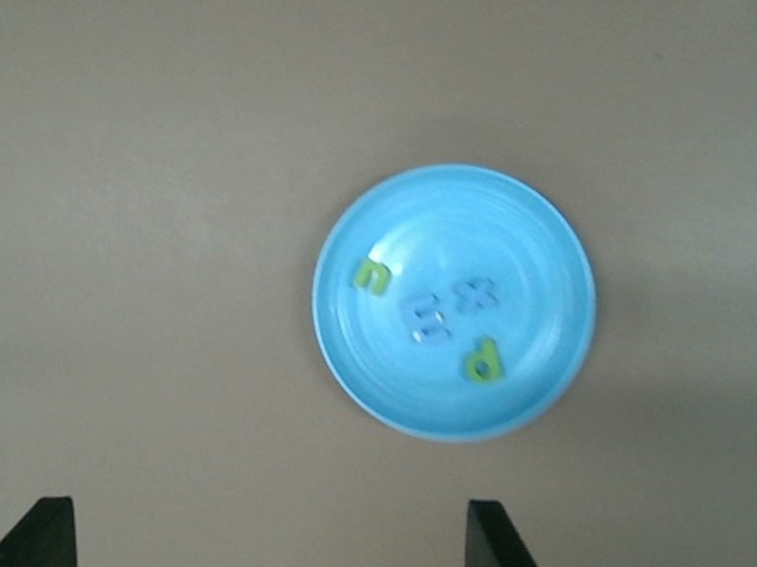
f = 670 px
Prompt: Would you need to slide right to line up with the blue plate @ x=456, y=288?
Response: yes

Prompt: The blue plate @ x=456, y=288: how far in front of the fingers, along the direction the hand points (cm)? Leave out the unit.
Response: 33.4

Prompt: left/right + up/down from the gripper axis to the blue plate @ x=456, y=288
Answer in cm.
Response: right 11.7, up 3.2

